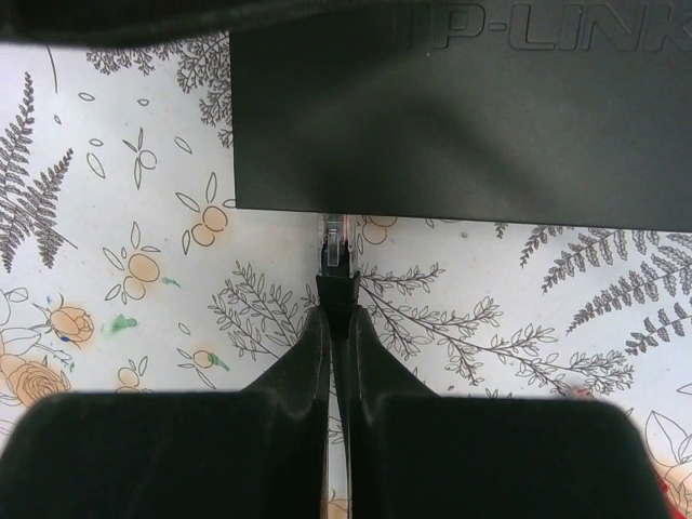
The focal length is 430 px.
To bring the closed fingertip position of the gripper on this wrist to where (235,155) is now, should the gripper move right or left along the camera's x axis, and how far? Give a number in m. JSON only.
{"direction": "left", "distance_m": 0.030}

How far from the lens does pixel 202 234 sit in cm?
15.7

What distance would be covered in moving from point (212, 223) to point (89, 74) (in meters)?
0.07

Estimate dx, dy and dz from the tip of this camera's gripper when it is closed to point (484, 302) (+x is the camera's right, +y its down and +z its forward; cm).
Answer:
(5.1, -0.6, 0.2)

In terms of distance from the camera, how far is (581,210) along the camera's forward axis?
0.376 feet

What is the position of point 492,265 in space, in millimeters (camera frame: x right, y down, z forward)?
(51, 0, 147)

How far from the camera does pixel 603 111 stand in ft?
0.35

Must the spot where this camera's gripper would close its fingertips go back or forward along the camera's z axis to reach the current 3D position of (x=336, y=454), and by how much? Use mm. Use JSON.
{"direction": "forward", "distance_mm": 28}

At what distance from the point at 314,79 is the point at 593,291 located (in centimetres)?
11.5

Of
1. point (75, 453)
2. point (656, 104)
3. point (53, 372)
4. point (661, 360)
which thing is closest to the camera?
point (75, 453)

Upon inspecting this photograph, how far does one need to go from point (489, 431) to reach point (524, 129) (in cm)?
9.8

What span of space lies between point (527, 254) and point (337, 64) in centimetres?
8.7

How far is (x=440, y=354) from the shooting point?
15.9 cm

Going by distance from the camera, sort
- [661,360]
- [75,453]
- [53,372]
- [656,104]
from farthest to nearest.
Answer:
[53,372], [661,360], [656,104], [75,453]

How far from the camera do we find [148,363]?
0.578ft

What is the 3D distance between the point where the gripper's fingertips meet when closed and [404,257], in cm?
3.1

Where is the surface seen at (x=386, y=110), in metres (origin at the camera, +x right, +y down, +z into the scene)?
(0.011, -0.041, 0.112)

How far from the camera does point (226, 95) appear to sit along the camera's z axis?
0.466 ft

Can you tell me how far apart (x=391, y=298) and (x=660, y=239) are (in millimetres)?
90

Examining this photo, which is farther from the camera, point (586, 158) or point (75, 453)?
point (586, 158)

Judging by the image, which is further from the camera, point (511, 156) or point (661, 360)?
point (661, 360)

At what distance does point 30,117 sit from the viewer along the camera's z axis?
0.501 ft

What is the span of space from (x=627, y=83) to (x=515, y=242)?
5.6cm

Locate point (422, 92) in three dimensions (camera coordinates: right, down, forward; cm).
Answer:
(2.0, -4.5, 11.0)

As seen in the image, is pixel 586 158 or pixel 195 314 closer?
pixel 586 158

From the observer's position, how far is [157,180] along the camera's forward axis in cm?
15.3

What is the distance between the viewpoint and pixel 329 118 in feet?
0.38
